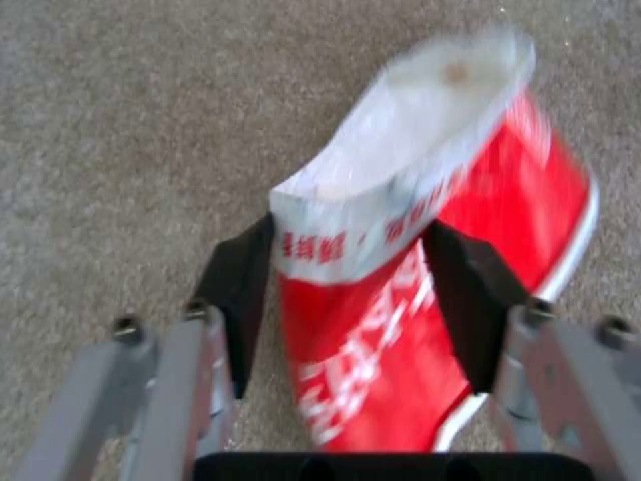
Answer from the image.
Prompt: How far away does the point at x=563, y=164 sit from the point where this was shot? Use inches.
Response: Depth: 6.7 in.

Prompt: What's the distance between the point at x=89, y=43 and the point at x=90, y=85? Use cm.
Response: Somewhere around 1.6 cm.

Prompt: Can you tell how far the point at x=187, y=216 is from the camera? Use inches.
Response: I'd say 5.6 in.

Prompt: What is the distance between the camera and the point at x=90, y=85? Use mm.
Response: 146 mm.

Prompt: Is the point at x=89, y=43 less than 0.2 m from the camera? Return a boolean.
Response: true

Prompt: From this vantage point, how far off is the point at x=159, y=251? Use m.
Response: The camera is 0.139 m from the point at x=159, y=251.

